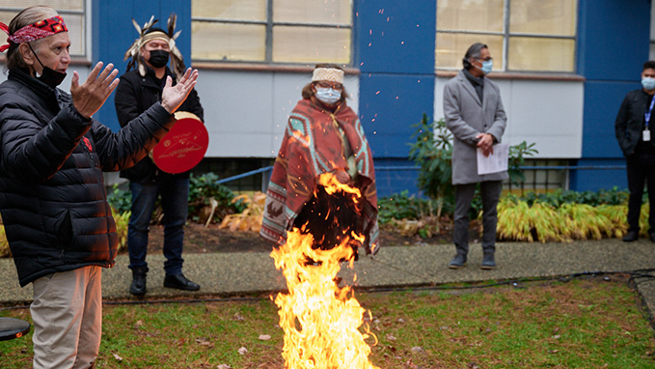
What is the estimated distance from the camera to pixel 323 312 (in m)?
4.16

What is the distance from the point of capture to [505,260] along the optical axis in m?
8.13

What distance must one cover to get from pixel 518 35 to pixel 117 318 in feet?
31.9

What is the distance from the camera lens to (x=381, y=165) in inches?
474

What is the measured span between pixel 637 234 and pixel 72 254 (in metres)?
8.10

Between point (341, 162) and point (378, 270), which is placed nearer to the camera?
point (341, 162)

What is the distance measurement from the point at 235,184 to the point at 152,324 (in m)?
6.32

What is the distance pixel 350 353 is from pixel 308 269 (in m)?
0.94

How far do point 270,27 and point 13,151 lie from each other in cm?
915

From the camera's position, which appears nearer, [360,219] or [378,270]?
[360,219]

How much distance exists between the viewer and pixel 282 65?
11.6 metres

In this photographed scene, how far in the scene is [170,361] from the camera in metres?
4.82

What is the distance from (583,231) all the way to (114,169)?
751cm

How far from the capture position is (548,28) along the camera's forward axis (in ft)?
42.9

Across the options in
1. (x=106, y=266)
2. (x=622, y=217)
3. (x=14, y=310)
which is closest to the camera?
(x=106, y=266)

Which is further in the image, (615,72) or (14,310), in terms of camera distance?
(615,72)

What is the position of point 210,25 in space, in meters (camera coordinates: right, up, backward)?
(-1.87, 2.55, -11.45)

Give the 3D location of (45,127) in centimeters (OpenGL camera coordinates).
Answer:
(-111, 22, -282)

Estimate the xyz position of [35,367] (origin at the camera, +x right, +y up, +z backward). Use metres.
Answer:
(-1.29, -0.81, -3.14)

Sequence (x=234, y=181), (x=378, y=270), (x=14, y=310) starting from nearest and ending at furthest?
(x=14, y=310), (x=378, y=270), (x=234, y=181)

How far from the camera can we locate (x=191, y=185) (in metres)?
10.0

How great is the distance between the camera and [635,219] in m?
9.27

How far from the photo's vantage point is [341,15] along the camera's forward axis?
39.0 ft
